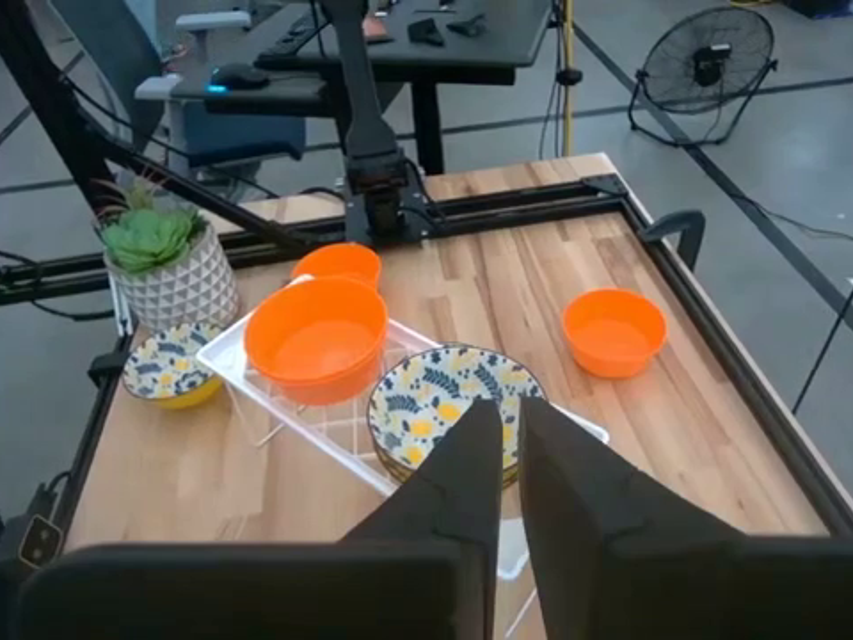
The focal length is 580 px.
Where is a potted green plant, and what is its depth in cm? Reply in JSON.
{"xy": [166, 260], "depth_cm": 67.4}
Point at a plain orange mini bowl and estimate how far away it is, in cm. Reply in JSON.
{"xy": [612, 320], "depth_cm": 71.9}
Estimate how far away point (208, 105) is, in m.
1.153
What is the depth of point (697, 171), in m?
2.593
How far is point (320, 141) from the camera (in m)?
2.774
